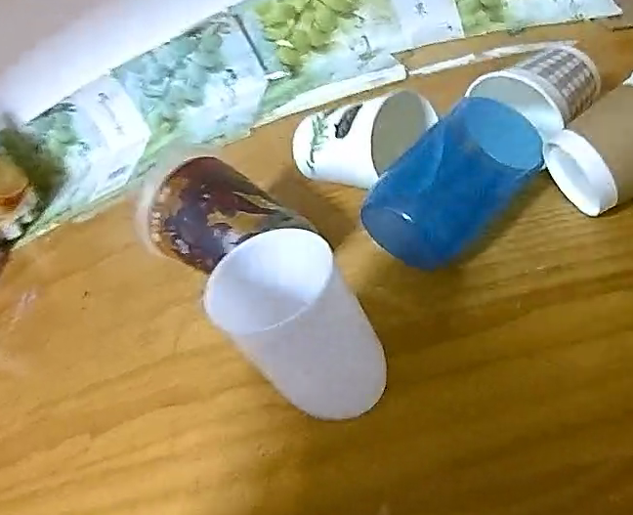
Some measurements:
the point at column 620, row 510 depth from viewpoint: 214 mm
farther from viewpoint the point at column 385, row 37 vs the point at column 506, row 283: the point at column 385, row 37
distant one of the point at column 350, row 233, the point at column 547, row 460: the point at column 350, row 233
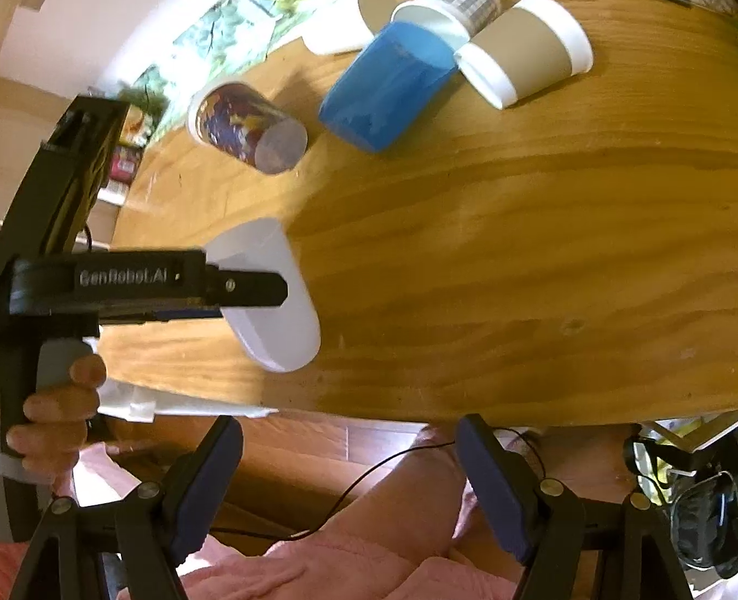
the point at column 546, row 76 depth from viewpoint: 172 mm
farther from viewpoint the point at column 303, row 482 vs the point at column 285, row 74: the point at column 303, row 482
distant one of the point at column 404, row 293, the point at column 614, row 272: the point at column 404, row 293
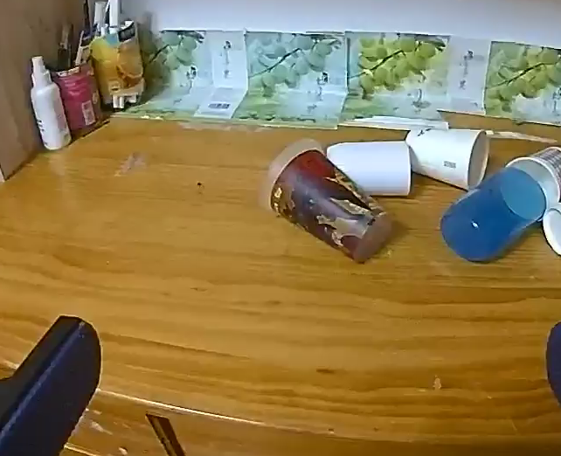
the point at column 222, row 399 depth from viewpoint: 414 mm
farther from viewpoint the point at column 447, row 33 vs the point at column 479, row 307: the point at column 447, row 33
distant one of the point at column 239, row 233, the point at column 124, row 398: the point at column 239, row 233
